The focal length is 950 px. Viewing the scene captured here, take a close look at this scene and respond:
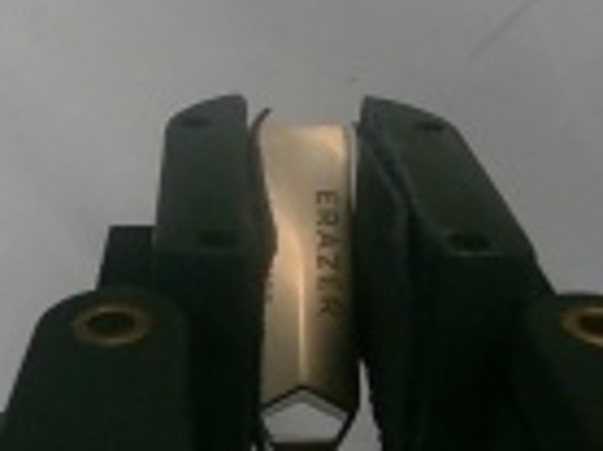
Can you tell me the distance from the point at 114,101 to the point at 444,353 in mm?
92

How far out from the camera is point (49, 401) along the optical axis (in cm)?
6.3

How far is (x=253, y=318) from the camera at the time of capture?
7.8 cm

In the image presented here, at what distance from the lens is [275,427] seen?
0.278 feet

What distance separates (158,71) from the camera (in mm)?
156

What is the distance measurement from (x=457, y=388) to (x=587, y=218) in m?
0.079

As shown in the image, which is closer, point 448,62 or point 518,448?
point 518,448

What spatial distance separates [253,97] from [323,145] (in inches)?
2.36

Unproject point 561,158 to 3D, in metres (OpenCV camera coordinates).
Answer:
(0.041, -0.011, 0.153)

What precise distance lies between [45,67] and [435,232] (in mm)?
99

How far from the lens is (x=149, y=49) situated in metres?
0.157

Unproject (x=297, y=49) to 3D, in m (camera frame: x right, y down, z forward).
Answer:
(-0.001, -0.030, 0.158)

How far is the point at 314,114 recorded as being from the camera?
0.154 m

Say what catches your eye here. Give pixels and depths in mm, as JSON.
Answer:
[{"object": "eraser", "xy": [310, 266], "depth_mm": 90}]

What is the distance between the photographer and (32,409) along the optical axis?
0.062 metres

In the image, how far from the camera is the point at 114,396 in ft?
0.209

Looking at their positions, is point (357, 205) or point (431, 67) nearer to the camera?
point (357, 205)

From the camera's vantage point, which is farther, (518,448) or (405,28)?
(405,28)
